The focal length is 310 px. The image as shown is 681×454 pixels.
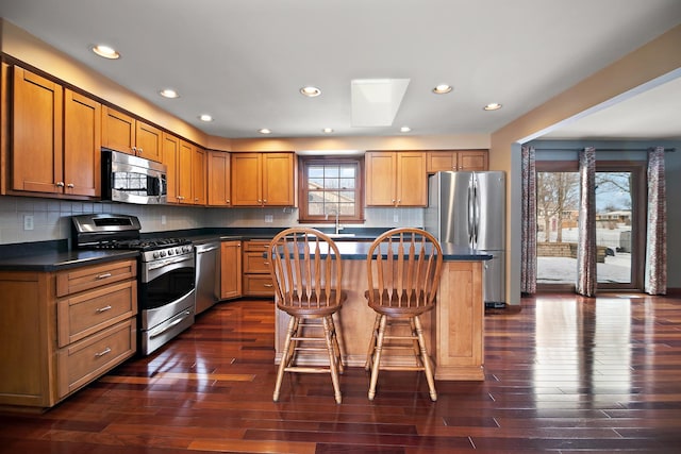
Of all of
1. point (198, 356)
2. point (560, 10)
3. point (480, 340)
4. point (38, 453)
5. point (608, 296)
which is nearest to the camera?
point (38, 453)

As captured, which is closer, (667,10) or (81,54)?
(667,10)

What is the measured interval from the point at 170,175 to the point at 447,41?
3.16m

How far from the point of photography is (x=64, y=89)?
2281 millimetres

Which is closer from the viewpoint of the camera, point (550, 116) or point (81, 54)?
point (81, 54)

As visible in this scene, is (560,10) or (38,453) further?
(560,10)

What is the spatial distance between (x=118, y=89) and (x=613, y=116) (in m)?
5.27

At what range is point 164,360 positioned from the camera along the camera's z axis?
2.52 metres

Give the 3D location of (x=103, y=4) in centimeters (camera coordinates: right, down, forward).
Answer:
(-134, -126, 177)

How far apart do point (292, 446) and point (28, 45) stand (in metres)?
2.94

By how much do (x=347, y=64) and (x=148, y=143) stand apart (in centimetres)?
225

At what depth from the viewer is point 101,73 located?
261 centimetres

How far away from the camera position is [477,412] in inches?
72.5

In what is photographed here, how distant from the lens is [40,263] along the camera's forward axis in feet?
6.12

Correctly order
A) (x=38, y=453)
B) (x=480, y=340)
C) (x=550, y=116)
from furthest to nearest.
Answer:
1. (x=550, y=116)
2. (x=480, y=340)
3. (x=38, y=453)

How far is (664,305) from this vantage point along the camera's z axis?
13.6 feet

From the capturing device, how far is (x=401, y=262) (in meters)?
1.94

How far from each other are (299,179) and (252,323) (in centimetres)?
246

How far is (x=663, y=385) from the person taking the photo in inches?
84.5

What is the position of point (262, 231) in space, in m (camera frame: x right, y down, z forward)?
(-1.25, 0.07, 4.98)

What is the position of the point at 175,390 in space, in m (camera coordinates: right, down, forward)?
(-1.10, 1.09, 2.08)

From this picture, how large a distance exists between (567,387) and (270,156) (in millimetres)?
4217

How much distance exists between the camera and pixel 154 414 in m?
1.83
